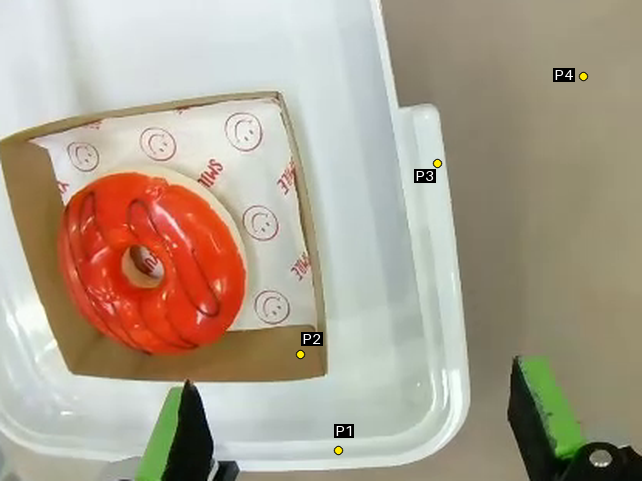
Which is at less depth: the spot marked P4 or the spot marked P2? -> the spot marked P4
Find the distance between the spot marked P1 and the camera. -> approx. 28.5cm
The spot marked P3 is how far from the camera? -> approx. 22.1cm
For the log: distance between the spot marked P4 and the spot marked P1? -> approx. 22.1cm
